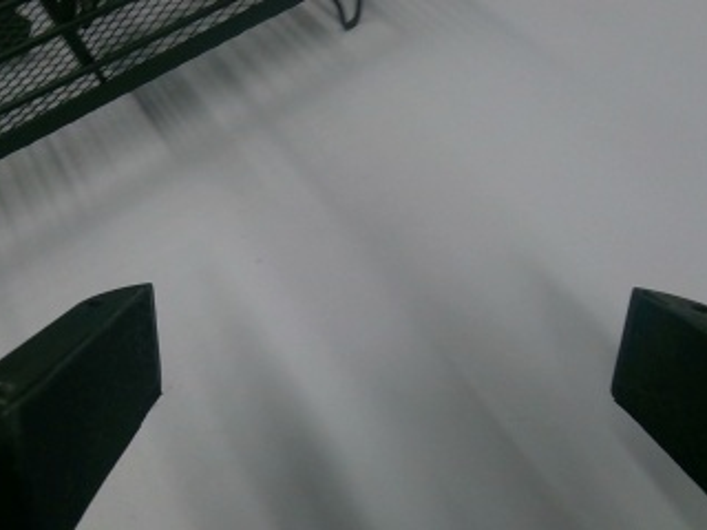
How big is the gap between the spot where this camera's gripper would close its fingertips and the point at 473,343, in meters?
0.041

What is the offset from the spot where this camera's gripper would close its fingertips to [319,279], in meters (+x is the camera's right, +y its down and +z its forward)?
(-0.016, -0.002, 0.037)

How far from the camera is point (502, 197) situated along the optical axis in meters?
0.159

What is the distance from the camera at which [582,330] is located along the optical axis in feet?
0.449

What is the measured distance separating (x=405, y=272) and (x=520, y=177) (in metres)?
0.053

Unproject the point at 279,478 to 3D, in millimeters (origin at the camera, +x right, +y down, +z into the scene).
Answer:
(-19, 55, 123)

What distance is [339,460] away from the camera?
0.409 ft

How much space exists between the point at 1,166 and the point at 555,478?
0.216m

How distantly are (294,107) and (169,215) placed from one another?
0.208 ft

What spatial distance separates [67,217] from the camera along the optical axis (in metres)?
0.167

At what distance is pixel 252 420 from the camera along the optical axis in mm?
131

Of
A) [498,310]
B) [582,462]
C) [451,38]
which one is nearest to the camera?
[582,462]

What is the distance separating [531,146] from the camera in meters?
0.168

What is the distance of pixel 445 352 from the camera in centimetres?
13.6

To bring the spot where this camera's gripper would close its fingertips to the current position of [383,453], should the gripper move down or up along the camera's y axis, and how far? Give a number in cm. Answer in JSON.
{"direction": "down", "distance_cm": 4.3}

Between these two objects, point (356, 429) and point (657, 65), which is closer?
point (356, 429)

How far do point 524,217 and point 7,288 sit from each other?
0.171m

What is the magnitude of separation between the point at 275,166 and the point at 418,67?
2.80 inches

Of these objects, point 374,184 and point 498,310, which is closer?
point 498,310

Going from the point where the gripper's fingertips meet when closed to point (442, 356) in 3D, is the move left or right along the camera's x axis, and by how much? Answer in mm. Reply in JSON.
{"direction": "right", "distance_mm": 20}

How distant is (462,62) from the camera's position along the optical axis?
0.190 metres

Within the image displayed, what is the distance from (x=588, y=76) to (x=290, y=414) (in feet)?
0.530

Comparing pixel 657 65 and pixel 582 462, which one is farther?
pixel 657 65

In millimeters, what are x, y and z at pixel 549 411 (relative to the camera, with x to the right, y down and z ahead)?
(51, 39, 127)

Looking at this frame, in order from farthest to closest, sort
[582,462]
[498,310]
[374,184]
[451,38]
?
1. [451,38]
2. [374,184]
3. [498,310]
4. [582,462]

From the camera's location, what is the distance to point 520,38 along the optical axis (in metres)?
0.194

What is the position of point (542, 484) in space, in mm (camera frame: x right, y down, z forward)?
(47, 54, 120)
